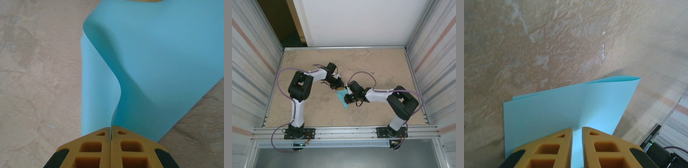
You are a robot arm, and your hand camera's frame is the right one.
Please report the distance between the lens and the paper seen at 569,105.
7.6cm
So how far away from us is pixel 609,124 in this picture?
12.6cm
distance from camera to pixel 660,121?
46.5cm
